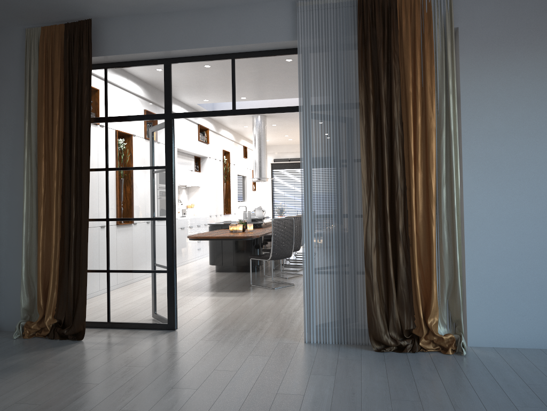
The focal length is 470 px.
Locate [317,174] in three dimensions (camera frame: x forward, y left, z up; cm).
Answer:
(418, -39, 17)

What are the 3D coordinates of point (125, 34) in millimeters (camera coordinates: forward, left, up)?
(4600, 1440, 1537)

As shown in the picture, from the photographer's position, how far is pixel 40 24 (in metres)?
4.76

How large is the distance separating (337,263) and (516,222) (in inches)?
59.7

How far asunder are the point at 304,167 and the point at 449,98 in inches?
53.1

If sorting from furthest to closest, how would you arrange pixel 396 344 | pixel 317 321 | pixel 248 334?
pixel 248 334
pixel 317 321
pixel 396 344

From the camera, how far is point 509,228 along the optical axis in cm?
394

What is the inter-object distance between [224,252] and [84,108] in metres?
4.49

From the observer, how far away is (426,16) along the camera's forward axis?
13.2 ft

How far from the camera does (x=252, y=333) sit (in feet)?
14.8

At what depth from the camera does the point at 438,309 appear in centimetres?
388

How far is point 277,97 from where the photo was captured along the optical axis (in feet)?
14.9

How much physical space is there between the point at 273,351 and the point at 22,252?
2.62m

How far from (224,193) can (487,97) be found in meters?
9.34

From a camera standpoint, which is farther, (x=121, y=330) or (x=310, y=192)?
(x=121, y=330)

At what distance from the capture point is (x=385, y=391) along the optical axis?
3.07 metres

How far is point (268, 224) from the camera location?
29.8 feet

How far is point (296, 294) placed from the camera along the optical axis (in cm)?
638

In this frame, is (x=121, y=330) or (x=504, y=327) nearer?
(x=504, y=327)

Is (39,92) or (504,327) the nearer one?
(504,327)

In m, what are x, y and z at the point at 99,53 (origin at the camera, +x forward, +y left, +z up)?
(4.64, 1.71, 1.36)

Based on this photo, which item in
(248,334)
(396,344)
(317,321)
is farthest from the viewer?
(248,334)

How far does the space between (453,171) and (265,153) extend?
7688mm
